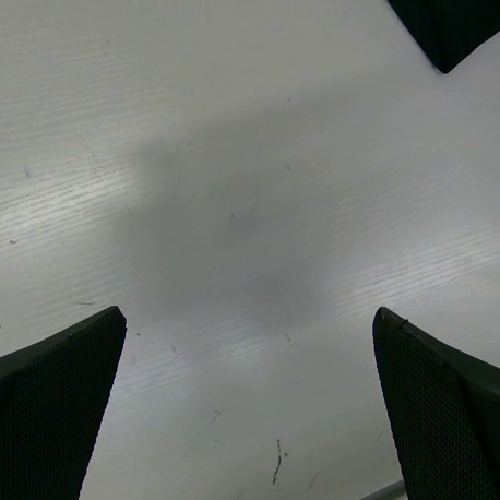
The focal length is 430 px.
The horizontal offset in the image from the tool tip to the fabric at 449,27 is 5.3 inches right.
The fingertips would come level with the fabric at 449,27 after a forward move of 9.4 inches.
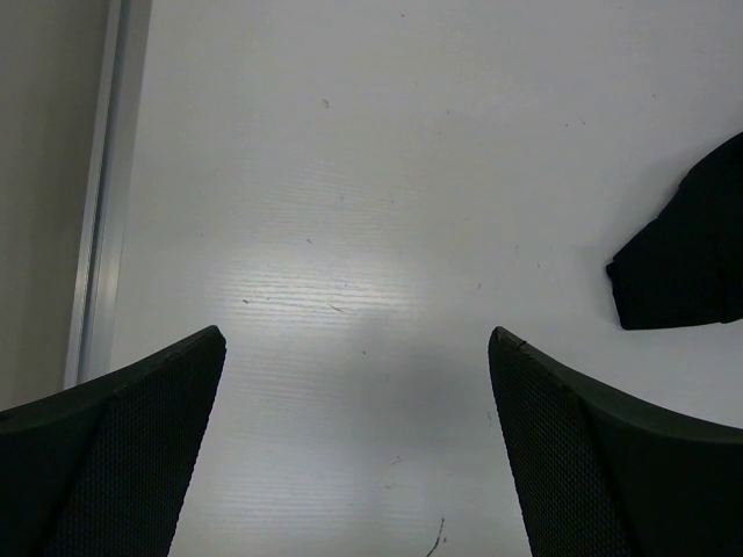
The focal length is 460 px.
The horizontal offset in the image from the tool tip to the fabric at 677,275 is 9.8 inches right.
The fingertips would come level with the fabric at 677,275 after a forward move of 6.0 inches.
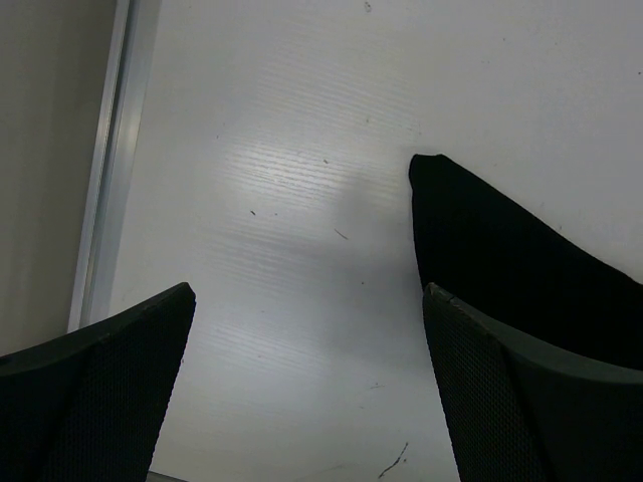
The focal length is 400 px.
The horizontal offset in the image from the tool tip to the fabric at 483,246 is 5.0 inches right.
The fingertips would come level with the fabric at 483,246 after a forward move of 4.2 inches.
